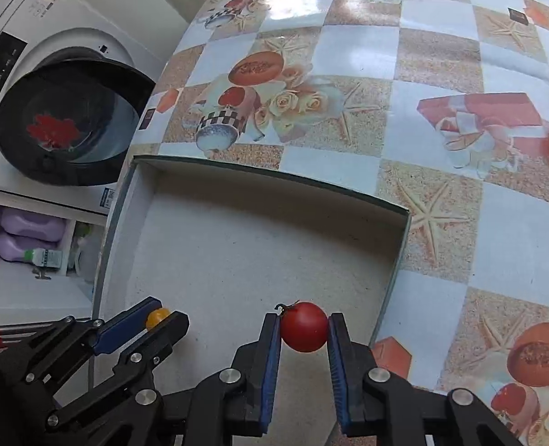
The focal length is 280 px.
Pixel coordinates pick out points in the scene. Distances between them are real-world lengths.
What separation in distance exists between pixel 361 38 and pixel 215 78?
5.32 inches

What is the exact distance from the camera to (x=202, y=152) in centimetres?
22.1

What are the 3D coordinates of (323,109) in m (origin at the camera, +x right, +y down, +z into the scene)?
(0.033, -0.081, 0.183)

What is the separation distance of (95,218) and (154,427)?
0.991 meters

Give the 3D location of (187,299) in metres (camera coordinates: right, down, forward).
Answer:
(-0.065, 0.055, 0.194)

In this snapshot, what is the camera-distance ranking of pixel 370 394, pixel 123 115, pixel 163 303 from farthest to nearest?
pixel 123 115 > pixel 163 303 > pixel 370 394

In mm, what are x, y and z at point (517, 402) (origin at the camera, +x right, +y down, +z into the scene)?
(145, 105, 92)

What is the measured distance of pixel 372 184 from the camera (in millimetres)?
160

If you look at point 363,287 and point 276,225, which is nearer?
point 363,287

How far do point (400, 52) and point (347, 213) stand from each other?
0.136 metres

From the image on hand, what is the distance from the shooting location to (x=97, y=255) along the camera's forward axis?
84.6 centimetres

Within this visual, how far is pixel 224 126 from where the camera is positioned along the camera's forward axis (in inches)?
8.55

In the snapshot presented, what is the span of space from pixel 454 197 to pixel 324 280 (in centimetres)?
9.2

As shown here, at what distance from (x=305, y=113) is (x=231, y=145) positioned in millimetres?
61

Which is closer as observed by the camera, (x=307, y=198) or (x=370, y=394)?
(x=370, y=394)

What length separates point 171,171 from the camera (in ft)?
0.722

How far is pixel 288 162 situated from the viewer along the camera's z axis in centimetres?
18.6

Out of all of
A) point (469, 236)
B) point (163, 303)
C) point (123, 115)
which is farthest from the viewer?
point (123, 115)

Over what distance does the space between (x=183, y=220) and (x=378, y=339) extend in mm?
163

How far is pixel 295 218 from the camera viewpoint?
17.2 cm

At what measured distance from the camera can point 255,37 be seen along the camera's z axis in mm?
229

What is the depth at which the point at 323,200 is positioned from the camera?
6.27 inches
